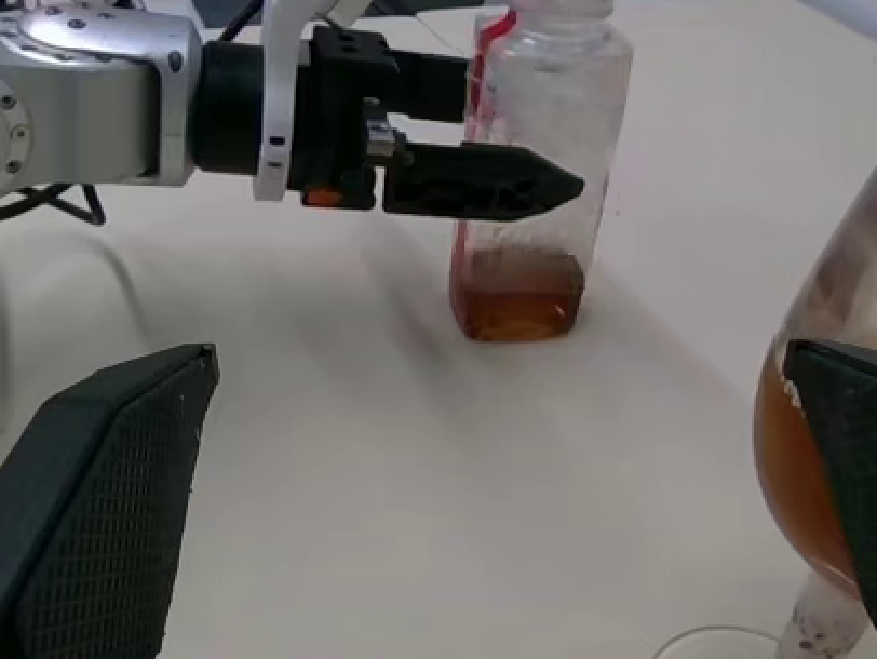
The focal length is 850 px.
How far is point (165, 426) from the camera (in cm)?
8.6
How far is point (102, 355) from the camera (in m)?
0.353
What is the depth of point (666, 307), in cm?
40.6
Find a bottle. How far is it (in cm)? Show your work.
Pixel: (543, 141)
Edge pixels: (465, 133), (612, 158)
Span in the image = sqrt((612 - 465)**2 + (158 - 133)**2) = 149 px
Actual span ~ 6.1 cm
Depth = focal length * actual span / span in the image = 850 * 6.1 / 149 = 34.8 cm
